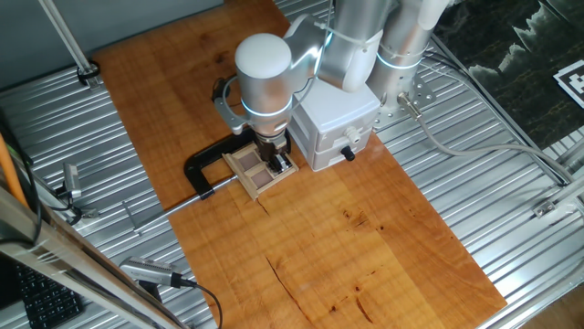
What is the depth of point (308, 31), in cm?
75.0
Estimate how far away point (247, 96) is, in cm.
76.2
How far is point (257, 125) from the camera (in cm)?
83.7
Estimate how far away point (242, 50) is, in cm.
67.4
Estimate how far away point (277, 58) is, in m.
0.68
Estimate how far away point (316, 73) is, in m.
0.78
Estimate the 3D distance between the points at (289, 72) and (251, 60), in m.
0.09
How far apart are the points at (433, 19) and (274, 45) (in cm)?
46.9
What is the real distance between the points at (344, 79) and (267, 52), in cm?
15.8
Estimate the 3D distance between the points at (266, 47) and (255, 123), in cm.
19.7
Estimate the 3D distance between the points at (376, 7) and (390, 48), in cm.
38.7
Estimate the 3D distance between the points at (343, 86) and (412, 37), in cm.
33.4
